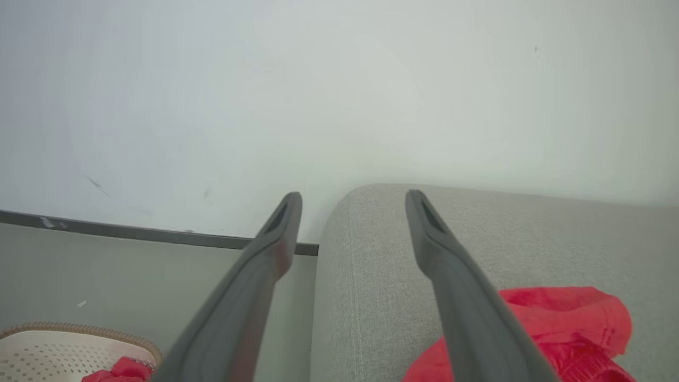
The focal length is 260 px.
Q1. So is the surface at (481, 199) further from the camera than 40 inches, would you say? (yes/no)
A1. No.

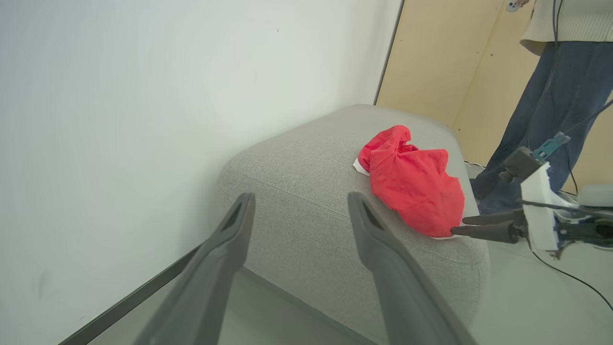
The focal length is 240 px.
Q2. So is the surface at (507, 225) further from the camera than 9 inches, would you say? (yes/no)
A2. Yes.

